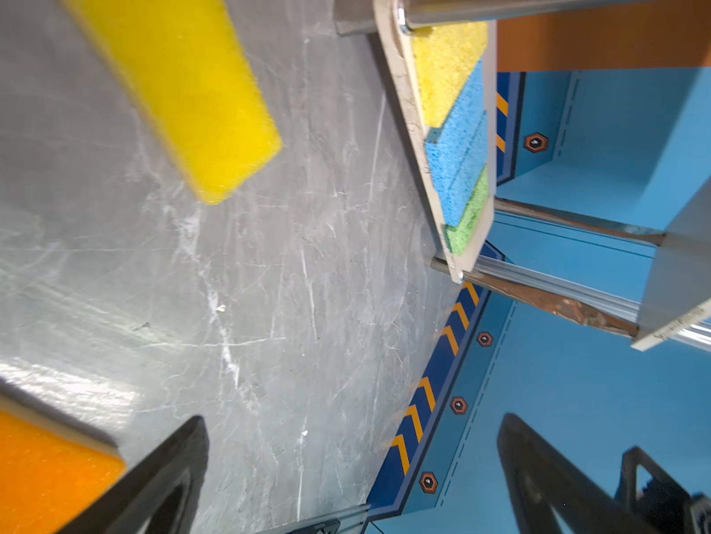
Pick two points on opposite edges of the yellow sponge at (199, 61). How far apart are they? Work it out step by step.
True size ≈ 6.7 cm
Edges: (139, 103), (236, 36)
Apparent size = √((236 − 139)² + (103 − 36)²) = 118 px
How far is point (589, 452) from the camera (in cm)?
70.0
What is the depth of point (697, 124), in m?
0.439
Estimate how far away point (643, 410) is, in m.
0.703
